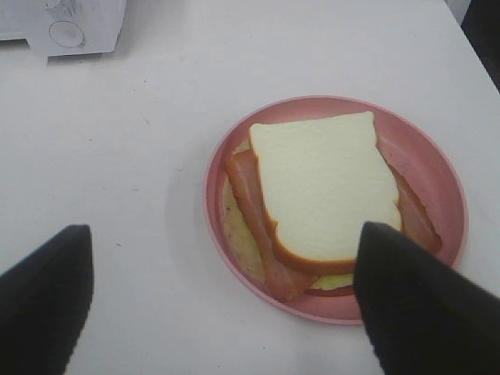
Quick one: depth of the sandwich near column 324, row 187? Measure in mm. Format: JSON
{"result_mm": 349}
Project the fingertip-to-round pink plate near column 430, row 166 vector onto the approach axis: how long is it? Measure in mm. Format: JSON
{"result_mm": 253}
Gripper needs to go left or right to reach the round pink plate near column 430, row 166? Format: JSON
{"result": "right"}
how much left or right till im lined up with the sandwich near column 324, row 187
Measure in mm. Format: JSON Positive means right.
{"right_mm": 82}
